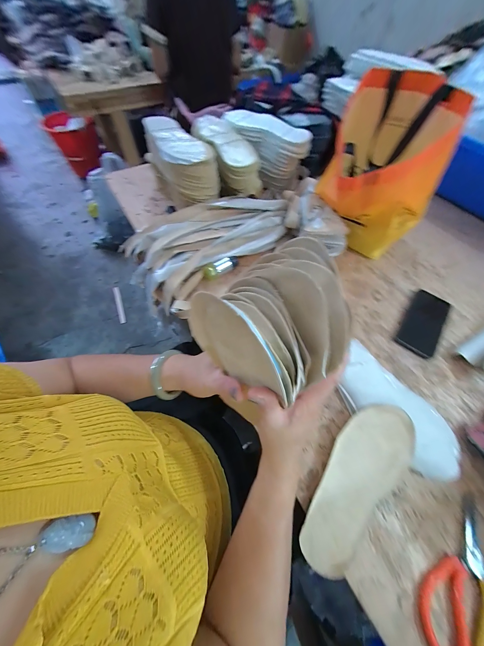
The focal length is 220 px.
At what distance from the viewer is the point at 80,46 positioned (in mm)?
1154

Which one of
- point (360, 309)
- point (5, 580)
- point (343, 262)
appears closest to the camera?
point (5, 580)

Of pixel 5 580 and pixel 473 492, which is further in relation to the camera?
pixel 473 492

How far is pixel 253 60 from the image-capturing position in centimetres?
149.9

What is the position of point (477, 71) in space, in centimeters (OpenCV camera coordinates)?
(61.3, -65.5, 58.1)

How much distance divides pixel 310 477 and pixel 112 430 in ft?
0.95

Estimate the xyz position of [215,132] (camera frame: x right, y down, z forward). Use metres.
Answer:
(-0.068, -0.489, 0.574)

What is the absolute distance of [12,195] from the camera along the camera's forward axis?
1.66 meters

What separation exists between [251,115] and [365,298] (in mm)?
609

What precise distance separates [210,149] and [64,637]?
0.68 m

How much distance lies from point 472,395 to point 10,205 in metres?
2.64

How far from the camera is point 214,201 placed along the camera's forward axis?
1.761 ft

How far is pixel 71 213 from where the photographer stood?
65.91 inches

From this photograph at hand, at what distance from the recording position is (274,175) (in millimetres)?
642

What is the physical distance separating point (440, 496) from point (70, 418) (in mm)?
513

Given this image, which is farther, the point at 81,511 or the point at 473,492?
the point at 473,492

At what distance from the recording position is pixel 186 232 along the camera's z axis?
509 millimetres

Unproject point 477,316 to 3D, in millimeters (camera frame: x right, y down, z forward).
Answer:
(533, -14, 504)

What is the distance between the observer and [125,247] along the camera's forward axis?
0.57 metres

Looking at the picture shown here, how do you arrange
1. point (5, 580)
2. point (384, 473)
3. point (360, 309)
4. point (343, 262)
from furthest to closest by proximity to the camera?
1. point (343, 262)
2. point (360, 309)
3. point (384, 473)
4. point (5, 580)

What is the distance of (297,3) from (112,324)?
2165 mm

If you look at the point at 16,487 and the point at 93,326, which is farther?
the point at 93,326

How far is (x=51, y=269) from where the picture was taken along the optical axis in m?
1.49
